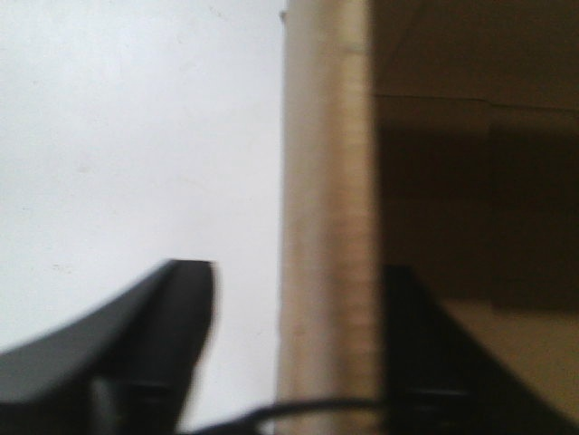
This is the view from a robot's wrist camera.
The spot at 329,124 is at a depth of 8.6 cm.
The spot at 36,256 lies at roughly 30.7 cm from the camera.
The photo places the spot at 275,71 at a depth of 34.1 cm.
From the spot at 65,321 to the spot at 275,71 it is 23.1 cm.
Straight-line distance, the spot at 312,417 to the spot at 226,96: 24.5 cm.
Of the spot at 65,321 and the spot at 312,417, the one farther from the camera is the spot at 65,321.
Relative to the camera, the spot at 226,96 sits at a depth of 33.5 cm.
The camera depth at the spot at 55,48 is 32.6 cm.
